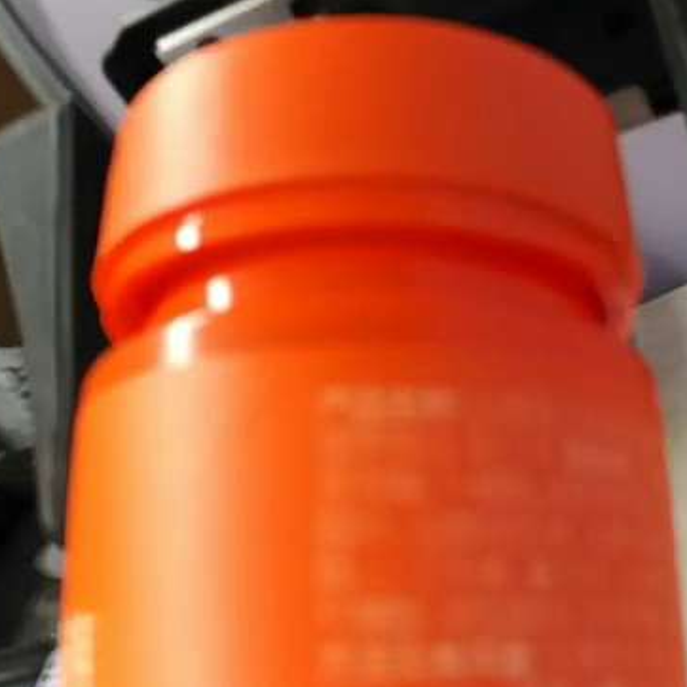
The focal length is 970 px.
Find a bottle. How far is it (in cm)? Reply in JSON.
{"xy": [371, 429], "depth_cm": 5.9}
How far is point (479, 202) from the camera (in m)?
0.069
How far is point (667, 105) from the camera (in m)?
0.173
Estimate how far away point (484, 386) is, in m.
0.061
